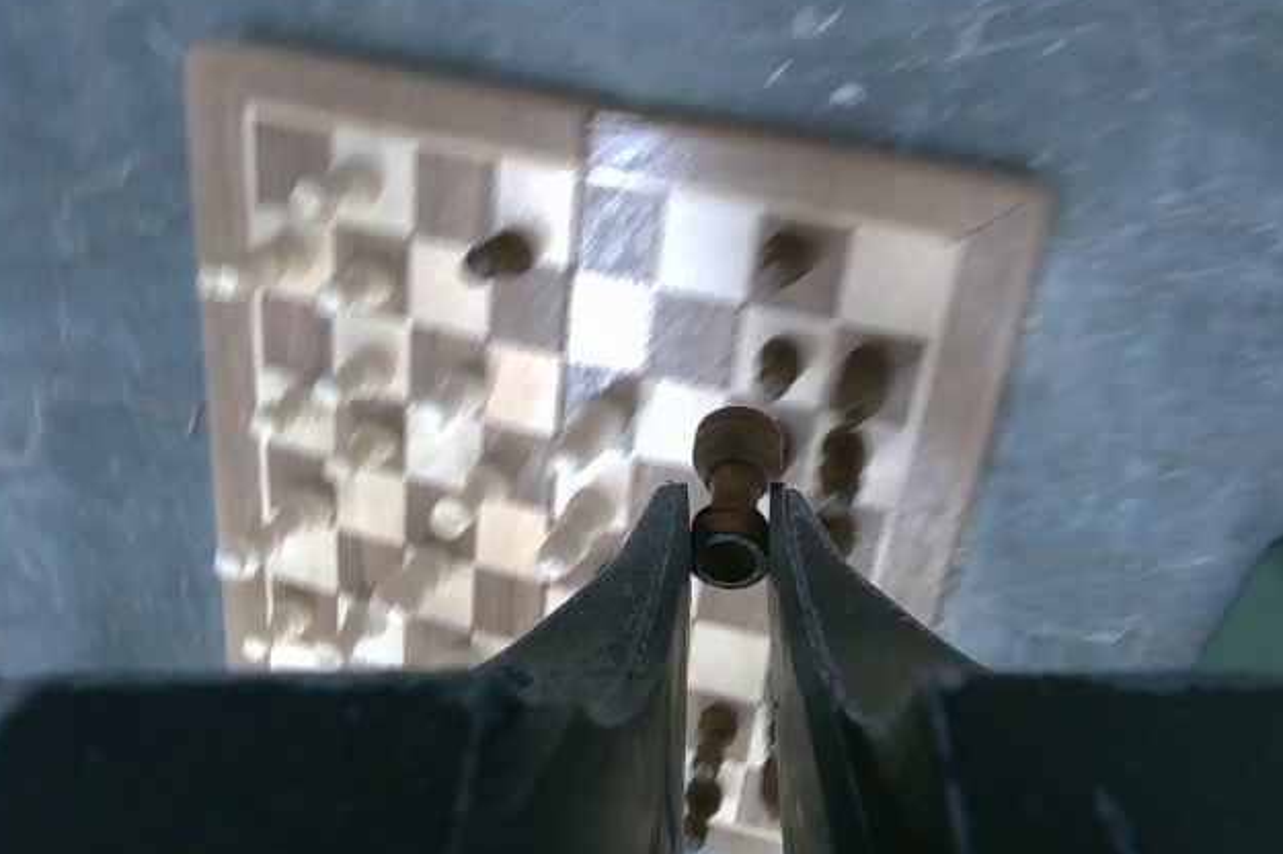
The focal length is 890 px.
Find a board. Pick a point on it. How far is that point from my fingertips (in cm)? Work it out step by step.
Where the fingertips would meet: pixel (731, 507), depth ≈ 14.9 cm
Board: pixel (647, 204), depth ≈ 28.0 cm
Ahead = object depth - fingertip depth = 28.0 - 14.9 = 13.1 cm
Right of the fingertips ≈ -2.8 cm
Down from the fingertips ≈ -8.0 cm
Total distance = √(ahead² + right² + down²) = √(13.1² + (-2.8)² + (-8.0)²) = 15.6 cm
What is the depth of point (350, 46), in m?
0.308
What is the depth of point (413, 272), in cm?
30.4
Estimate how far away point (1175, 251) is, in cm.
28.0
